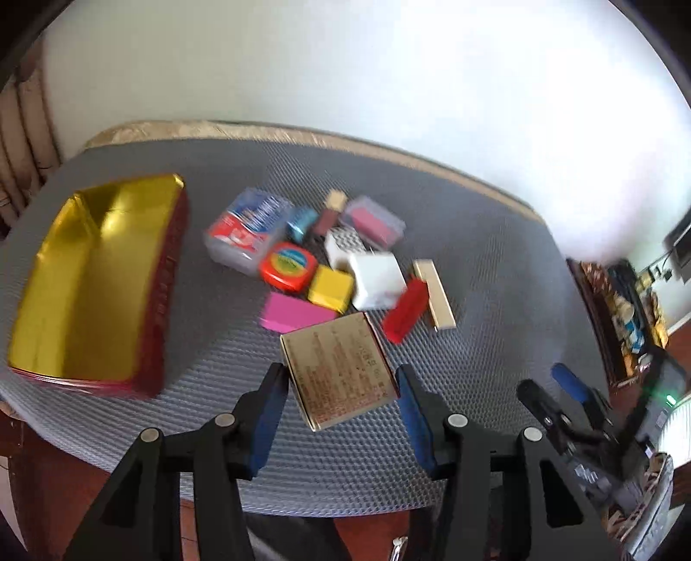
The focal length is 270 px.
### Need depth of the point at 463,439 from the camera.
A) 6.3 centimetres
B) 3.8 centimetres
A

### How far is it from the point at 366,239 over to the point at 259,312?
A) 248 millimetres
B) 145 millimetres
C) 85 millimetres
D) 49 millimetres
B

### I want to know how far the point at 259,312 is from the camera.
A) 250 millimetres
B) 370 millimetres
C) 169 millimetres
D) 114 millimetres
A

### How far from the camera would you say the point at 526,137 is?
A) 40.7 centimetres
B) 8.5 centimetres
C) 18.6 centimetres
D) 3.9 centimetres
A

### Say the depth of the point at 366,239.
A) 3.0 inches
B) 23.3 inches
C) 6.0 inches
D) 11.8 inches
D

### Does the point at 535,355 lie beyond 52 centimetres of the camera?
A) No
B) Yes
A

